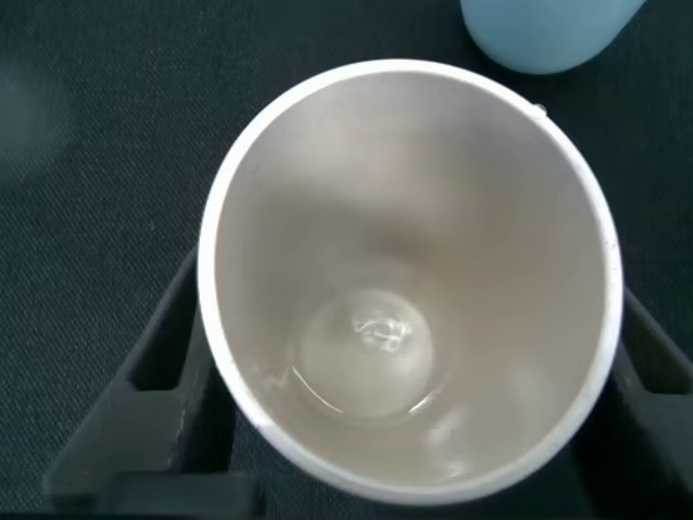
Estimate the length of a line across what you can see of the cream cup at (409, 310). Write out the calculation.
Physical span ≈ 7.1 cm
Endpoints: (409, 60), (409, 504)
Span in the image = 504 - 60 = 444 px
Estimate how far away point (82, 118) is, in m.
0.21
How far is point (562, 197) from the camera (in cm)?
8.6
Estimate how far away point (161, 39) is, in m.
0.22
